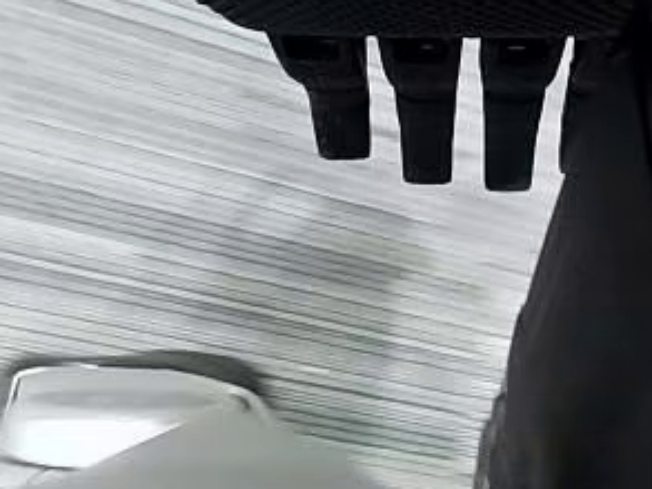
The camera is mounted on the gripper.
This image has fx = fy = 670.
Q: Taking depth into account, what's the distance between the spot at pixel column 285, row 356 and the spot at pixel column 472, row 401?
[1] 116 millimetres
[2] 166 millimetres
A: 2
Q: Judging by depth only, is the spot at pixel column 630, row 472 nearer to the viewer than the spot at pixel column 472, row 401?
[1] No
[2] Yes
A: 2
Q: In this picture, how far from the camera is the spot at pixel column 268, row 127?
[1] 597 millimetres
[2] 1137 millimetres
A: 1
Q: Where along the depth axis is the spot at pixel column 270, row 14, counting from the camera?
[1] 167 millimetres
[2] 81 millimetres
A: 2
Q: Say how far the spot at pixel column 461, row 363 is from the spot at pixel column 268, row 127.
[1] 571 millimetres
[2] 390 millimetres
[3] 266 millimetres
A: 3
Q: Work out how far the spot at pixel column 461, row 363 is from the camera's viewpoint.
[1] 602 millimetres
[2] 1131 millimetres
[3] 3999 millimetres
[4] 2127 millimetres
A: 1
